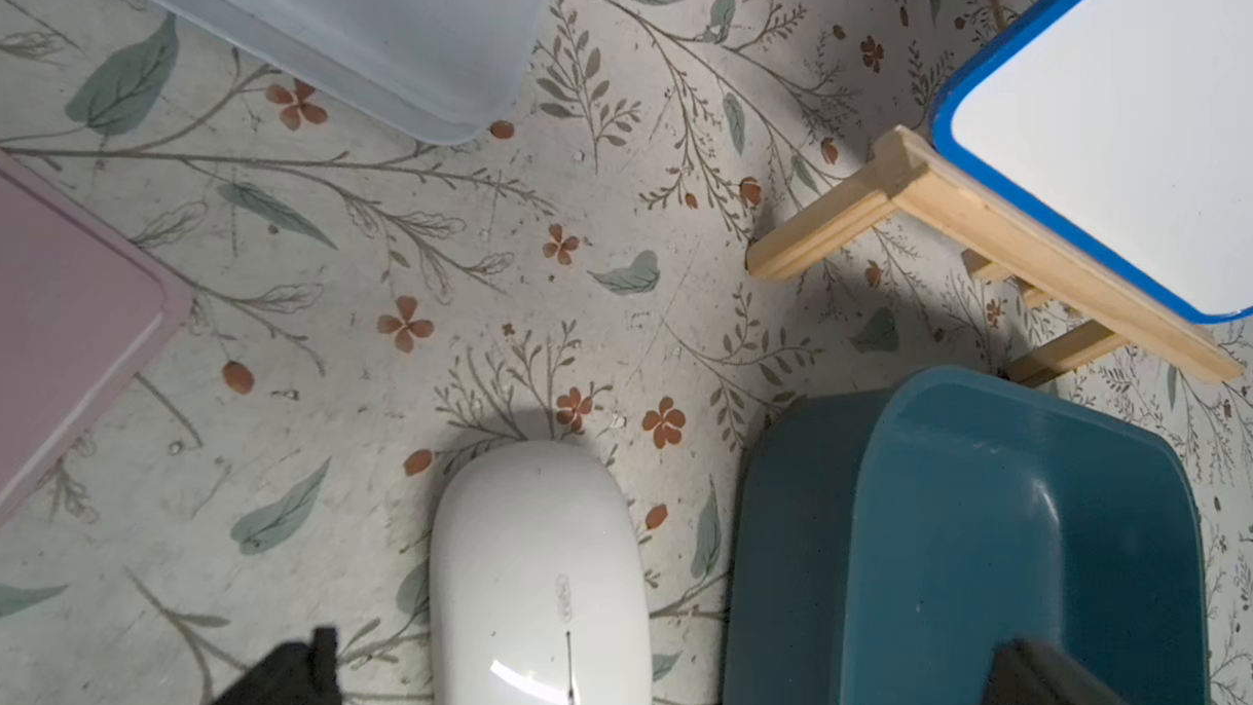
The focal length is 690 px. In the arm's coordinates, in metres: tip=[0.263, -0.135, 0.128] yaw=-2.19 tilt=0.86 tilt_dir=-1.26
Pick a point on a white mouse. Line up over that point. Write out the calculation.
White mouse: pixel (540, 585)
Where the gripper would land: (423, 557)
Gap right in the picture: about 0.025 m
Gap up in the picture: about -0.007 m
Picture right, in the arm's axes = (cos(yaw), sin(yaw)) = (cos(-2.19), sin(-2.19)) = (-0.580, -0.814)
Picture up, in the arm's axes = (-sin(yaw), cos(yaw)) = (0.814, -0.580)
Move = gap right * picture right + gap up * picture up = 0.025 * (-0.580, -0.814) + (-0.007) * (0.814, -0.580) = (-0.020, -0.016) m
New position = tip + move = (0.263, -0.135) + (-0.020, -0.016) = (0.243, -0.151) m
Distance to move = sqrt((-0.020)^2 + (-0.016)^2) = 0.026 m
Already lined up (within 0.02 m)? 0.026 >= 0.02, so no
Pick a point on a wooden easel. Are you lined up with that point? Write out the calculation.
Wooden easel: pixel (910, 183)
Where the gripper would land: (423, 557)
Gap right in the picture: about 0.108 m
Gap up in the picture: about 0.094 m
Picture right, in the arm's axes = (cos(yaw), sin(yaw)) = (cos(-2.19), sin(-2.19)) = (-0.580, -0.814)
Picture up, in the arm's axes = (-sin(yaw), cos(yaw)) = (0.814, -0.580)
Move = gap right * picture right + gap up * picture up = 0.108 * (-0.580, -0.814) + 0.094 * (0.814, -0.580) = (0.014, -0.142) m
New position = tip + move = (0.263, -0.135) + (0.014, -0.142) = (0.277, -0.277) m
Distance to move = sqrt(0.014^2 + (-0.142)^2) = 0.143 m
Lined up (within 0.02 m)? 0.143 >= 0.02, so no
